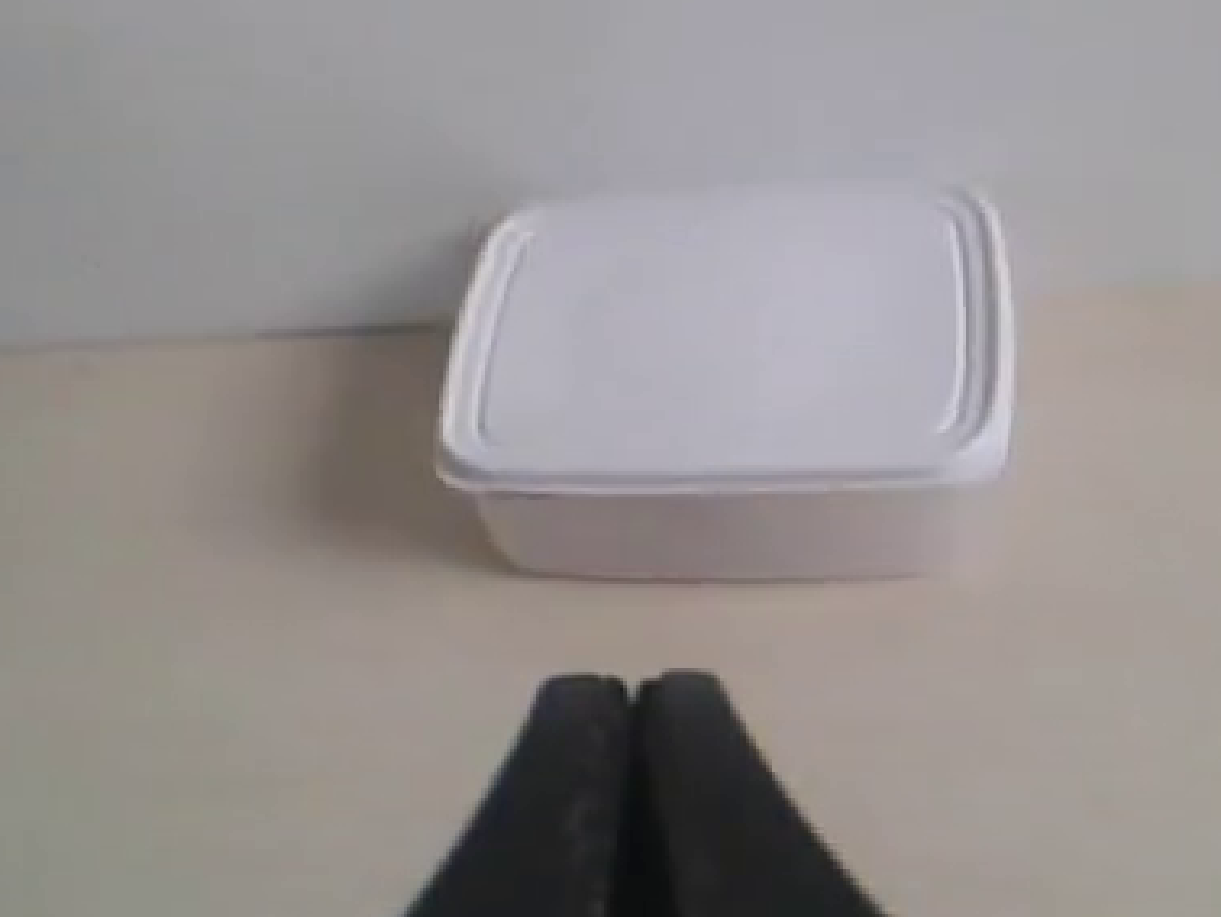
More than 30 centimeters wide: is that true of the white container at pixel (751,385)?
No.
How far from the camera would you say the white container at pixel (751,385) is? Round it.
48 centimeters.
